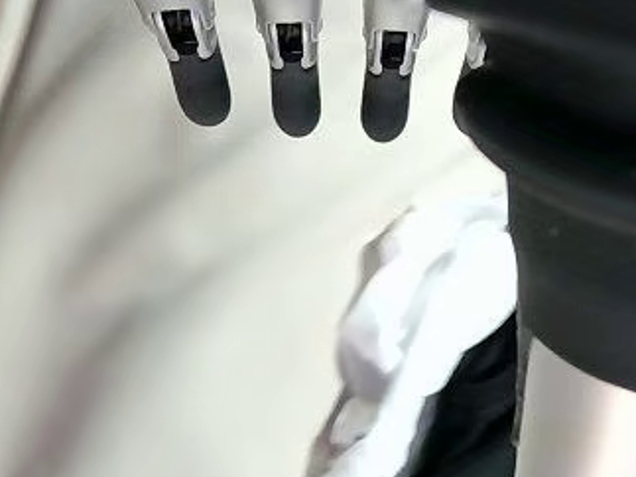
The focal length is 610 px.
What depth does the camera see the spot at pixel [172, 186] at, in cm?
36.0
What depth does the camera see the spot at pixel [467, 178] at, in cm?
43.2
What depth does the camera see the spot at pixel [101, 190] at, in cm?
36.6
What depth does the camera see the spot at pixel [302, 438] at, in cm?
40.1
